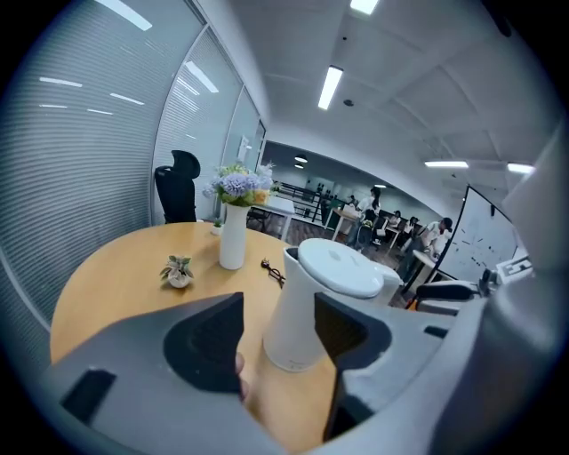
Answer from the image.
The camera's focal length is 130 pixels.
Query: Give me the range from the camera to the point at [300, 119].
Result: 2.91 m
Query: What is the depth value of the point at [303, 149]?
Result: 3.27 m
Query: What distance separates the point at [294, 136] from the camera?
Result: 3.13 m
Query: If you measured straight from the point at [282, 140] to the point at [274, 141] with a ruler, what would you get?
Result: 0.22 m
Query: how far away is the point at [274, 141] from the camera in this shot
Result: 3.24 m
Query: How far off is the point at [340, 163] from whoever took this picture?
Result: 3.30 m
